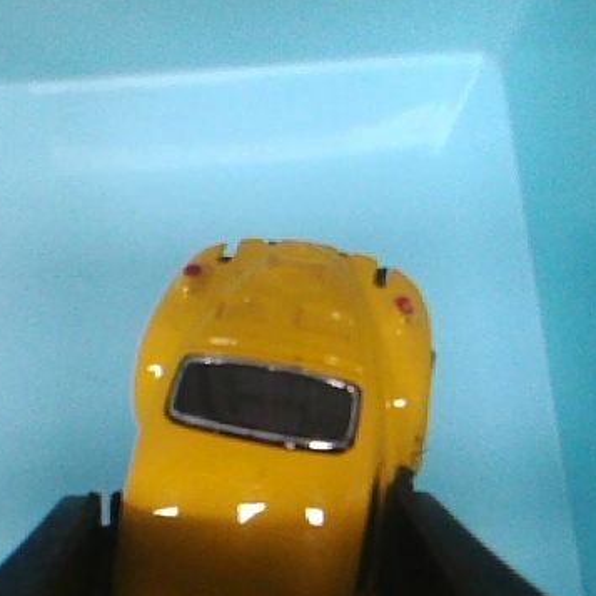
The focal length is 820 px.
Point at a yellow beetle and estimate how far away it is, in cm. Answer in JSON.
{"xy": [284, 374], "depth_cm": 11.0}
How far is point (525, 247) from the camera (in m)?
0.267
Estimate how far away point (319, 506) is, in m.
0.104
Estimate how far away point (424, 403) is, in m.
0.118
